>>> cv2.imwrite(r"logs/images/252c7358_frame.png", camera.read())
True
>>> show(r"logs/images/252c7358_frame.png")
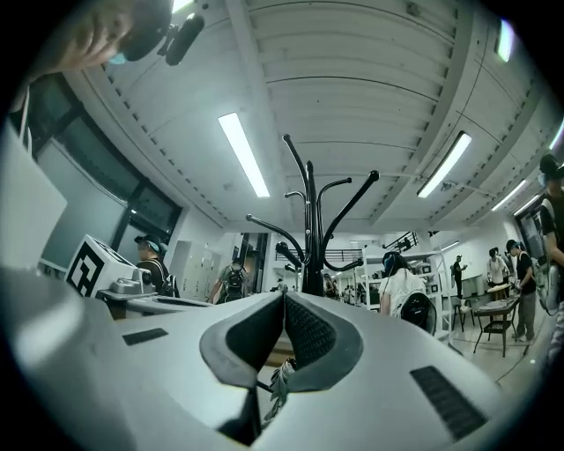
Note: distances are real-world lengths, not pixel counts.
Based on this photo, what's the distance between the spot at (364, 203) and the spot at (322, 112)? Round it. Approximately 1.9m.
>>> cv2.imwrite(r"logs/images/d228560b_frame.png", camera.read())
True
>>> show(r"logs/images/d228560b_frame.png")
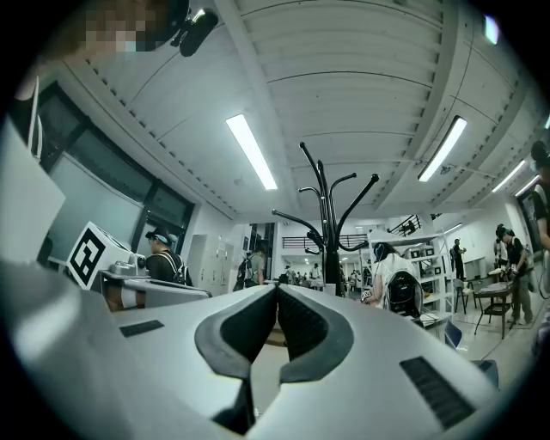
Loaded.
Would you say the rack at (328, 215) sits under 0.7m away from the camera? Yes.
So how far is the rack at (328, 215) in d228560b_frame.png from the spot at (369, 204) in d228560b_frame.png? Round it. I'd say 3.1m.
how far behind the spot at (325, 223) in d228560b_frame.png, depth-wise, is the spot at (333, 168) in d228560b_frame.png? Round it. About 1.5m.
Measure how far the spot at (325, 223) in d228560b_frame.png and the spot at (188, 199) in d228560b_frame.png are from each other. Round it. I get 3.1m.
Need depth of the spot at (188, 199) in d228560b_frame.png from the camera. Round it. Depth: 2.6m.
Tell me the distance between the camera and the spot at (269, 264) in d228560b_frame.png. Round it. That's 4.4m.
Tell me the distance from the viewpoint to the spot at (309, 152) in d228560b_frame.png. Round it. Roughly 1.7m from the viewpoint.
